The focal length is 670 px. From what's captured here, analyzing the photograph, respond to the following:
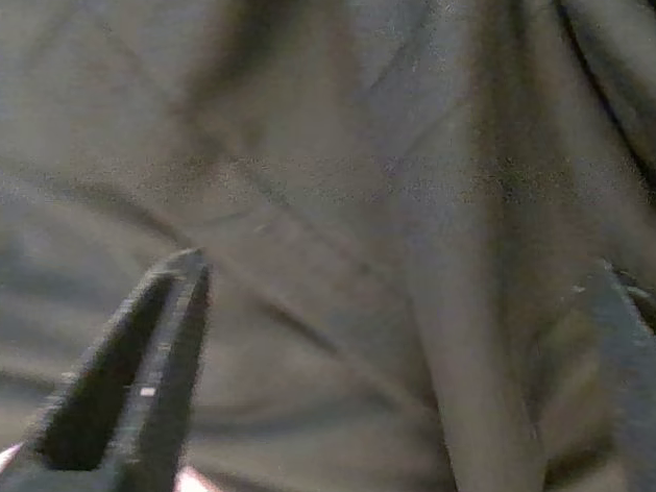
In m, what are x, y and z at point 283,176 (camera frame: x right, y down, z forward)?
(-0.010, -0.016, 0.157)

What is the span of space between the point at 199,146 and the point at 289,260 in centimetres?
3.4

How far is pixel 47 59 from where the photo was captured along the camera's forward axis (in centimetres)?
17.3

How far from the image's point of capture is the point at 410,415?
0.15 m

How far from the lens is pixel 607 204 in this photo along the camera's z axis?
0.13 meters

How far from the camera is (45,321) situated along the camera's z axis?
6.95 inches

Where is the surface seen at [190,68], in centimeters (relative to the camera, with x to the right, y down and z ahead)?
(-3.1, -4.0, 15.6)

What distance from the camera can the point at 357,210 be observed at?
15.4 centimetres

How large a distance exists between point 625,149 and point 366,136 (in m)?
0.05

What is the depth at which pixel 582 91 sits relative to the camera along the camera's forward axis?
127mm

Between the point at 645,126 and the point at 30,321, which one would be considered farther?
the point at 30,321

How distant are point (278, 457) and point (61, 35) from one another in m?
0.12

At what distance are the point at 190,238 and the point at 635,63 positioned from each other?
102mm

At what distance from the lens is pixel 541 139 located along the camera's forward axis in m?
0.13

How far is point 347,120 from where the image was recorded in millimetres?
153

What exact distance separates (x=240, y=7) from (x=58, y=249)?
0.08 m

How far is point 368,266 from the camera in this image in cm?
15.4

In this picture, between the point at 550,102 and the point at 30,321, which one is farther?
the point at 30,321

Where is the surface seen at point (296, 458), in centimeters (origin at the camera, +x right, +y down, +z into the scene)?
(-0.8, 5.2, 16.0)

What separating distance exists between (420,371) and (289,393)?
1.26 inches
